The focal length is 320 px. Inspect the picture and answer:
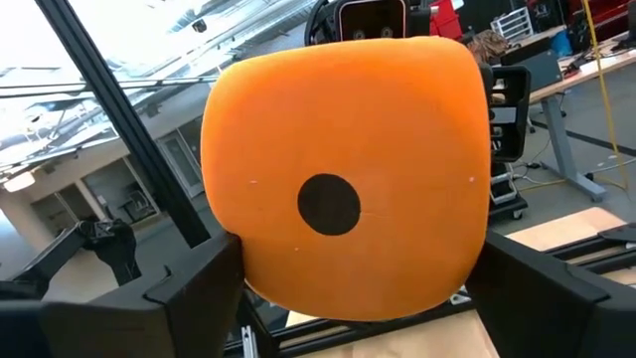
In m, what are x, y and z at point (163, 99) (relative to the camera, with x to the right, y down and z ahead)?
(-2.293, -1.194, 4.703)

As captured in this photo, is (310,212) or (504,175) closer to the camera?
(310,212)

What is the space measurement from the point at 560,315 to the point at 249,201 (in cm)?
7.6

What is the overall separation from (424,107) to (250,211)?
0.054 meters

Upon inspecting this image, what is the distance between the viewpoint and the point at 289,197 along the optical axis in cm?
8.9

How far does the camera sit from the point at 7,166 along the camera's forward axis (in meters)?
4.009

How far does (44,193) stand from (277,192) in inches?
217.24

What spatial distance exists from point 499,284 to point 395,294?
2.7 cm

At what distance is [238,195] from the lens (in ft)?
0.301

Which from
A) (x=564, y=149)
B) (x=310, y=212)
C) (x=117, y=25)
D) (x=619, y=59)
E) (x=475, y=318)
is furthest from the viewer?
(x=117, y=25)

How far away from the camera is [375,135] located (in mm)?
81

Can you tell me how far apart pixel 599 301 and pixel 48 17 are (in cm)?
69.7

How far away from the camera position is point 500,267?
3.15 inches

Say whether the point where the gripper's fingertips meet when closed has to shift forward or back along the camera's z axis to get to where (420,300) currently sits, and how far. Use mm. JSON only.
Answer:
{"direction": "back", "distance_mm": 18}

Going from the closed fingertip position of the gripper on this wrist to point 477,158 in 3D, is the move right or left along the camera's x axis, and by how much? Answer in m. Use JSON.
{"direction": "right", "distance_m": 0.028}

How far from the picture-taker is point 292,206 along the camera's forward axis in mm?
89

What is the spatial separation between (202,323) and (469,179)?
7.1 cm

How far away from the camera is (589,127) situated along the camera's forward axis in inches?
108.93

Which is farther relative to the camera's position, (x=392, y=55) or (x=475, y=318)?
(x=475, y=318)

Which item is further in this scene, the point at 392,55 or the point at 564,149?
the point at 564,149

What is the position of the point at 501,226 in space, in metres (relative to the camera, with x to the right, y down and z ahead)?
(1.212, 0.300, 2.130)

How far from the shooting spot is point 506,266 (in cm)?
7.8

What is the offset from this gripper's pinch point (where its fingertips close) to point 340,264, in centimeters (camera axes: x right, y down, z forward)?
(-0.5, 0.5, -1.8)

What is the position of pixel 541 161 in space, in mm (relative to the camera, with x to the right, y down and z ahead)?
(1816, -161, 2613)

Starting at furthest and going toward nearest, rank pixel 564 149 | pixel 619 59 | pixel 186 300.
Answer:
pixel 564 149 → pixel 619 59 → pixel 186 300

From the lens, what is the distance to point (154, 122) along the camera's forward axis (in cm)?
466.9

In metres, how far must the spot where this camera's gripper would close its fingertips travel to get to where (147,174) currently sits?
0.561
